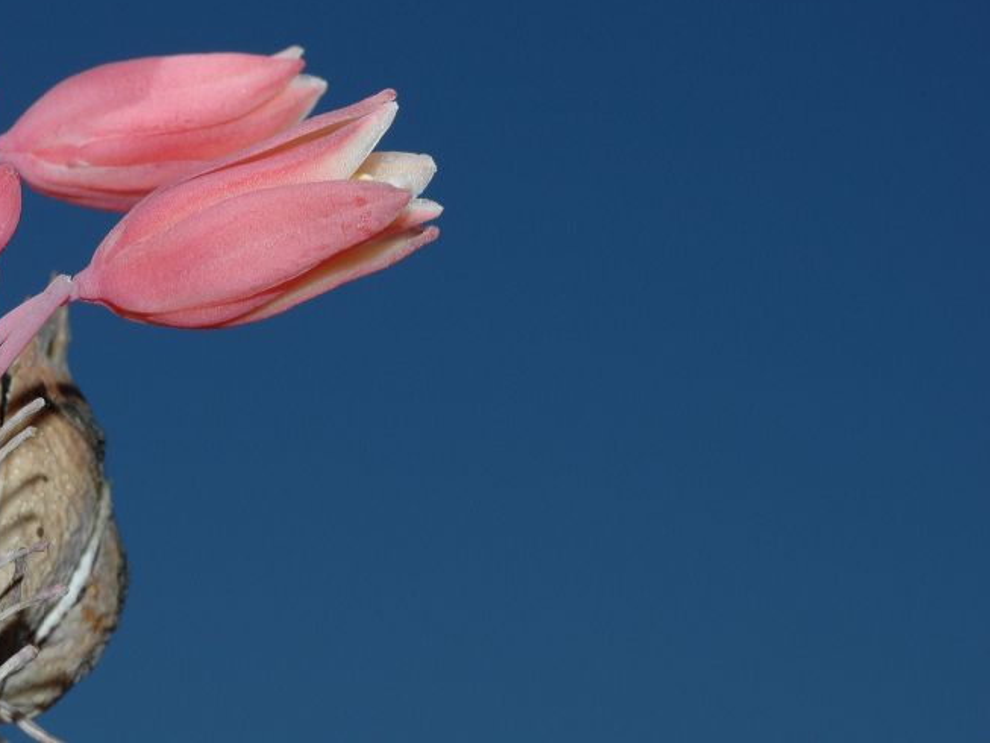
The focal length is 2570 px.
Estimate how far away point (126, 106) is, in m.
0.198
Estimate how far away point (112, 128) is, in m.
0.198
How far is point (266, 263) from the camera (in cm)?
18.7
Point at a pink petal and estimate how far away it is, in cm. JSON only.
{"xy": [241, 244], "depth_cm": 18.7}
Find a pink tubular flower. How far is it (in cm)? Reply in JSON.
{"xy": [267, 226], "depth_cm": 18.7}
